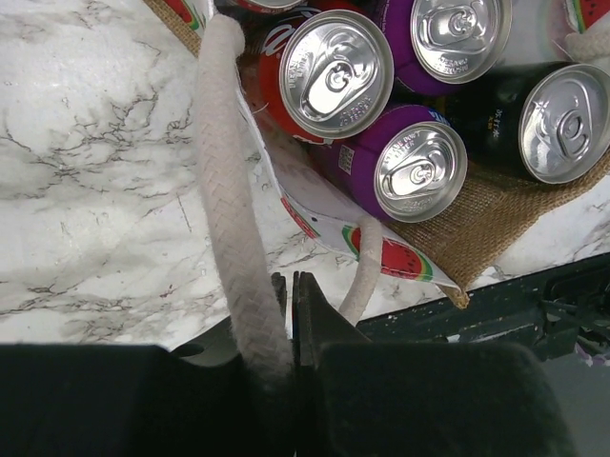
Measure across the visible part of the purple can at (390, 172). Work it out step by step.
Actual span ≈ 6.2 cm
Edge pixels: (350, 194), (458, 137)
Span in pixels = √((458 - 350)² + (194 - 137)²) = 122 px
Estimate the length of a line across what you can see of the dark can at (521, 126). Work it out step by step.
Actual span ≈ 5.2 cm
Edge pixels: (521, 66), (521, 177)
Span in pixels = 177 - 66 = 111 px
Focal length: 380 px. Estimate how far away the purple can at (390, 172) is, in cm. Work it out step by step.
Depth = focal length · actual span / span in pixels = 380 · 6.2 / 122 = 19.3 cm
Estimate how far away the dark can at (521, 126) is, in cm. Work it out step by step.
Depth = focal length · actual span / span in pixels = 380 · 5.2 / 111 = 17.8 cm
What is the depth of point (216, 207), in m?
0.068
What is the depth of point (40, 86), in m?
0.232
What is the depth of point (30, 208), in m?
0.254
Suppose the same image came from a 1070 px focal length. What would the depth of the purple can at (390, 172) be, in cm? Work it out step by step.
Depth = focal length · actual span / span in pixels = 1070 · 6.2 / 122 = 54.4 cm
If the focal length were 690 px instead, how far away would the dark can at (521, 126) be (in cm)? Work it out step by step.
Depth = focal length · actual span / span in pixels = 690 · 5.2 / 111 = 32.3 cm
